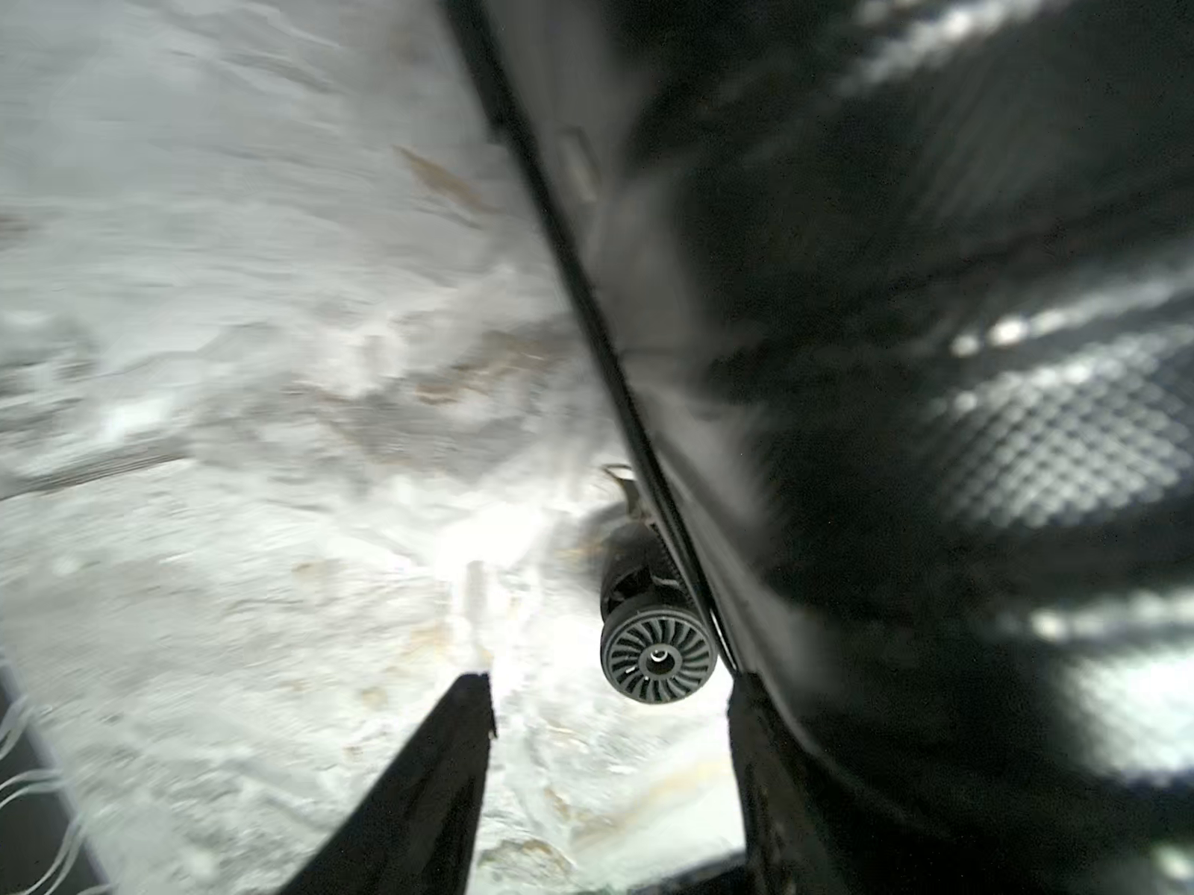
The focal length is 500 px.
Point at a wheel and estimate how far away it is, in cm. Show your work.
Position in the image: (657, 654)
Endpoints: (632, 598), (674, 700)
Size in the image = √((674 − 632)² + (700 − 598)²) = 110 px
True size ≈ 4.6 cm
Depth = focal length × true size ÷ size in the image = 500 × 4.6 ÷ 110 = 20.9 cm
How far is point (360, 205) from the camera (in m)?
0.231
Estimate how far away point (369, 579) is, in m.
0.258
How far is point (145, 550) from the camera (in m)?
0.254
